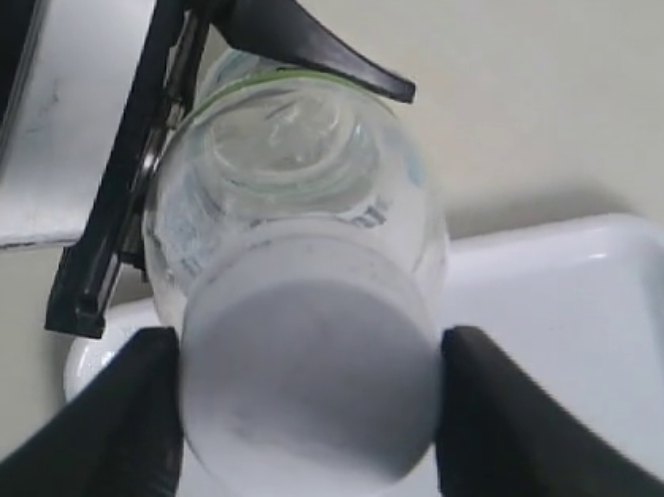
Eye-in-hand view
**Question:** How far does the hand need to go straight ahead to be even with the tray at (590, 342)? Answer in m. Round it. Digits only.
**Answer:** 0.18

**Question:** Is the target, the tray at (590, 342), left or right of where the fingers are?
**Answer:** right

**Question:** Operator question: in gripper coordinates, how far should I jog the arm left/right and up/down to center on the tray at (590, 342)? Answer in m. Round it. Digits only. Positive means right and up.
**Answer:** 0.12, -0.11

